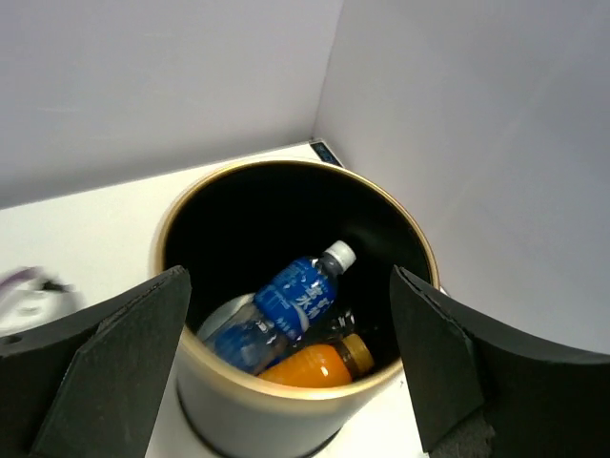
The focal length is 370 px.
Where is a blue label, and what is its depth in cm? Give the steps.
Location: (299, 295)
Endpoints: (271, 320), (324, 274)
Size in pixels = sqrt((324 - 271)^2 + (320 - 274)^2) = 70 px
True size: about 6.9 cm
Depth = focal length * true size / size in pixels = 370 * 6.9 / 70 = 36.5 cm
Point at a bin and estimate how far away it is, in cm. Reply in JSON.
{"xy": [259, 214], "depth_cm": 39.0}
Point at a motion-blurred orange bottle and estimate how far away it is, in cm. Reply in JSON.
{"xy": [334, 364], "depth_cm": 39.4}
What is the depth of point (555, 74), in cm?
41.0
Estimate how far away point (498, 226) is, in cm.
52.1
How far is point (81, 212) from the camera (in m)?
0.60
